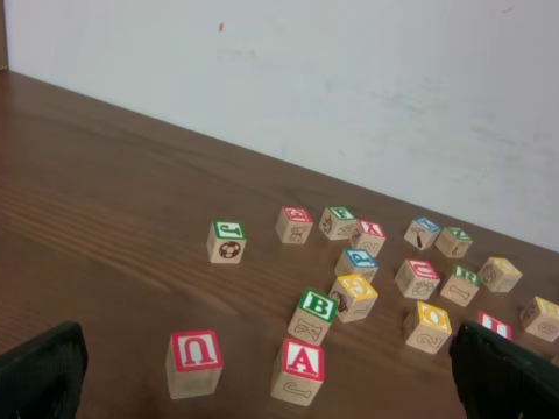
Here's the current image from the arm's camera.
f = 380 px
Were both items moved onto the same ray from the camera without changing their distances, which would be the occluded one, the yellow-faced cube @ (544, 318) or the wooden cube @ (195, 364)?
the yellow-faced cube

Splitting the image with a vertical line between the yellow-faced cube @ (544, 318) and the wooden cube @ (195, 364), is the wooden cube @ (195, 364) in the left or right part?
left

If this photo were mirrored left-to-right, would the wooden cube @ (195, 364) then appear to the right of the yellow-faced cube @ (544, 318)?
yes

